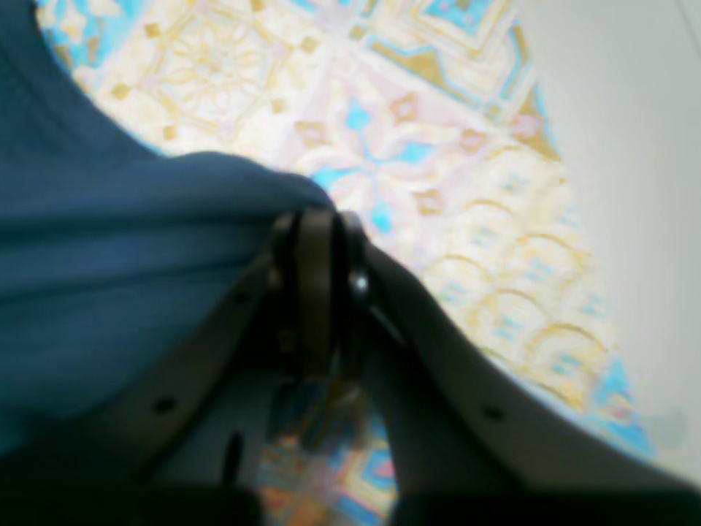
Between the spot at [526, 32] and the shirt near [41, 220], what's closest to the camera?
shirt near [41, 220]
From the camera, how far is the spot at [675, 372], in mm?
177
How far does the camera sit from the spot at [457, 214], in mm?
180
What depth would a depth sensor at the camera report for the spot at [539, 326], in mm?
176
